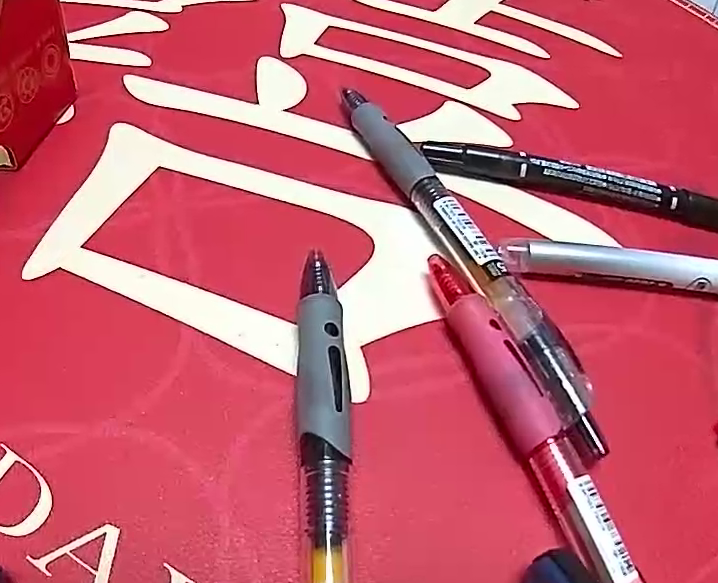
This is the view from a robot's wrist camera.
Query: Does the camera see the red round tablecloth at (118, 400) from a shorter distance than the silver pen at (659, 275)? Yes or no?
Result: yes
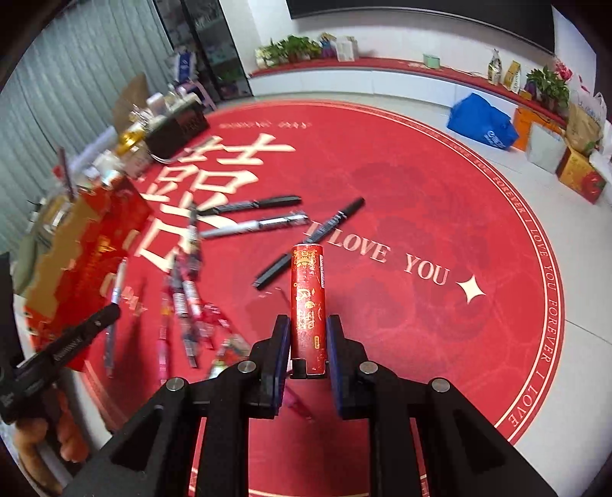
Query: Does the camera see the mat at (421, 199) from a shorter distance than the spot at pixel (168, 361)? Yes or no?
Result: no
